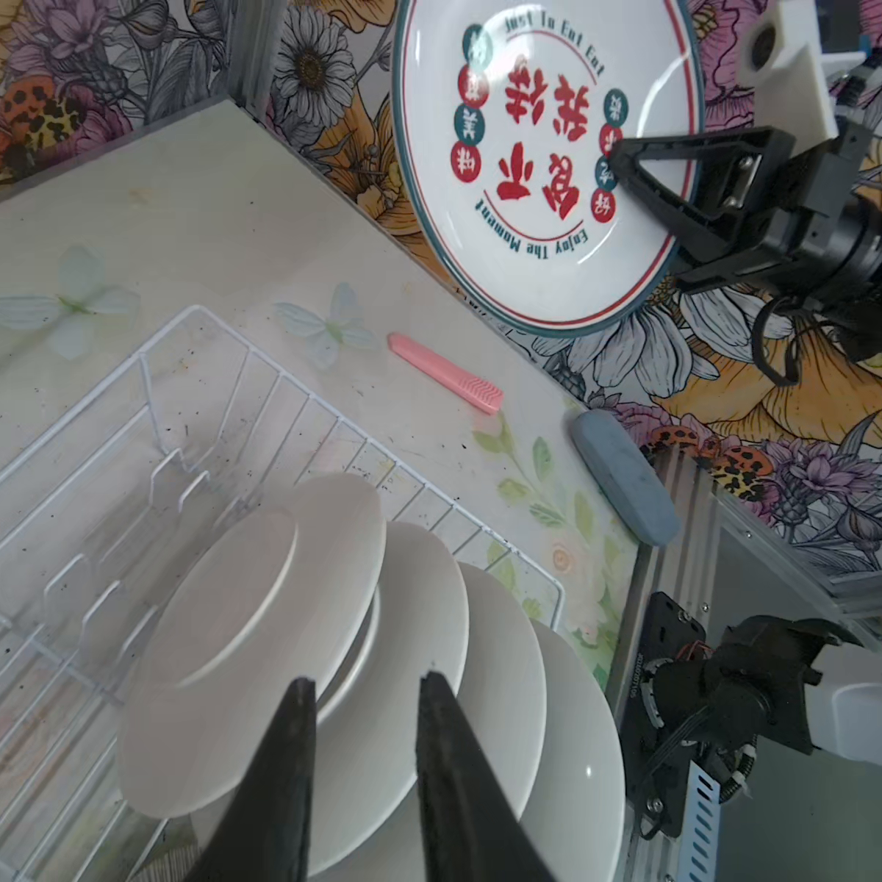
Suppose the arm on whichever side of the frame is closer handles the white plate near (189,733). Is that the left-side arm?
Yes
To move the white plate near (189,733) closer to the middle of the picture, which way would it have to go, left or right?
Right
